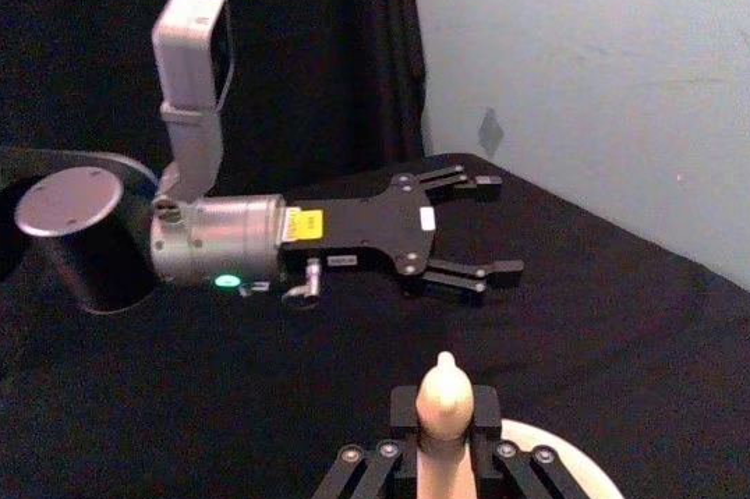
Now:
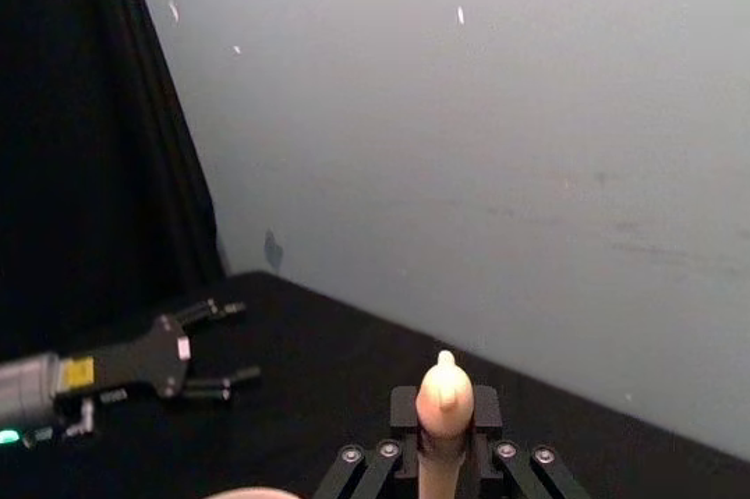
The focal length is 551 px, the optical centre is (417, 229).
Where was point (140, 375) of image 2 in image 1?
[375, 242]
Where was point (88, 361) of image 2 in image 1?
[317, 214]
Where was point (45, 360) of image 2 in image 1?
[272, 202]
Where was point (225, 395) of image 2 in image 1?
[478, 286]
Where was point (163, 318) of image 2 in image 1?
[403, 178]
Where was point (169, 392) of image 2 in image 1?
[409, 269]
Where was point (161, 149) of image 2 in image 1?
[381, 3]
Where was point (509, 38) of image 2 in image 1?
out of view
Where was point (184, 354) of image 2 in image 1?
[428, 227]
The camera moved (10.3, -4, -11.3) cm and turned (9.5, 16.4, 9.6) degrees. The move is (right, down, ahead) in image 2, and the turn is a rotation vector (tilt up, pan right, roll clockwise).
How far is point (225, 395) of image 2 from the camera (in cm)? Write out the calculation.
Same point in image 1: (478, 286)
Lens distortion: small
Without the rotation = (478, 286) rotated by (-9.5, -16.4, -9.6) degrees = (336, 384)
Disparity in x = 336 - 225 = 111 px
Pixels from centre = 336 - 417 = -81 px
Depth = (focal length × move right - pixels from centre × move ahead) / disparity = (551 × 10.3 - (-81) × (-11.3)) / 111 = (5675.3 - 915.3) / 111 = 4760 / 111 = 42.9 cm
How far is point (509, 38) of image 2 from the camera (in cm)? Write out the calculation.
Same point in image 1: out of view, so can't triangulate
Estimated depth ≈ 46.0 cm
